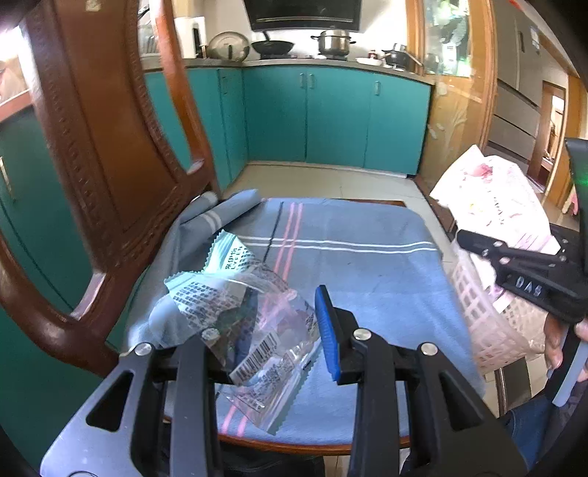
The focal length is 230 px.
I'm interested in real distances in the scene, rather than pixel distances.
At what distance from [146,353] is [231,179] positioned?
1.342 meters

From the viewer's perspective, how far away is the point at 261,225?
1.216 ft

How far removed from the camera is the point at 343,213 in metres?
0.378

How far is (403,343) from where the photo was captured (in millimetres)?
200

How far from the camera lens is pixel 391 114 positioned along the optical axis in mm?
1210

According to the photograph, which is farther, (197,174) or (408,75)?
(408,75)

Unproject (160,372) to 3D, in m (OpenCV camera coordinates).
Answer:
(-0.045, 0.049, 0.061)

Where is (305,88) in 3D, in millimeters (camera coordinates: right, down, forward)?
(131, -937, 1212)

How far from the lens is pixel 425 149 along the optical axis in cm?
128.1

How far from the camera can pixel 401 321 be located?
8.71 inches

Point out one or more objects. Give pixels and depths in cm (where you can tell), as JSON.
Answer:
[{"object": "blanket", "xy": [349, 264], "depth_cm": 29.8}, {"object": "clear wrapper", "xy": [254, 323]}, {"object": "chair", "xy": [110, 154], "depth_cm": 17.7}, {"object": "basket", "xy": [493, 319]}]

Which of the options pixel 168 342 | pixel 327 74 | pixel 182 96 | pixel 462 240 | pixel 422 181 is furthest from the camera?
pixel 422 181

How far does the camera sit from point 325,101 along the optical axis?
1.245 m

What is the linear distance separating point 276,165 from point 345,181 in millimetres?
519

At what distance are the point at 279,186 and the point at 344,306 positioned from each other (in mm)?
1190

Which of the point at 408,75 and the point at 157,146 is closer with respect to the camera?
the point at 157,146

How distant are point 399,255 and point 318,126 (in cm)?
130.8

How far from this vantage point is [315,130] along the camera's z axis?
1.390 meters
